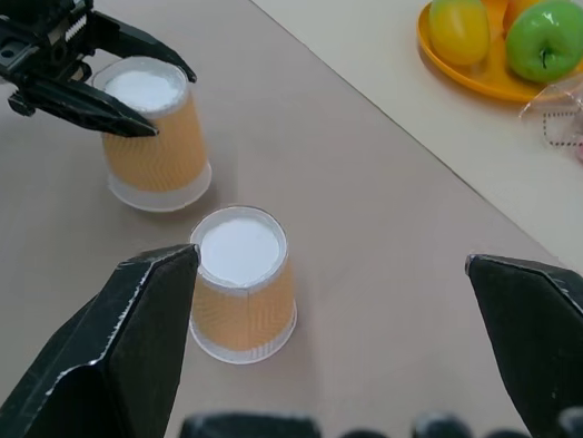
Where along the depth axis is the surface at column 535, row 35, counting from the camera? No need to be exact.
17 inches.
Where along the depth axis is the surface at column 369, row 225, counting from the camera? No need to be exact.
14 inches.
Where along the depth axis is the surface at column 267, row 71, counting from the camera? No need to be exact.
19 inches.
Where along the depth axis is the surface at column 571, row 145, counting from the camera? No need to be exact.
16 inches.
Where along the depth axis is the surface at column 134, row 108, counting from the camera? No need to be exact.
11 inches.
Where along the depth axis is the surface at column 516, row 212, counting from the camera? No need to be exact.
15 inches.
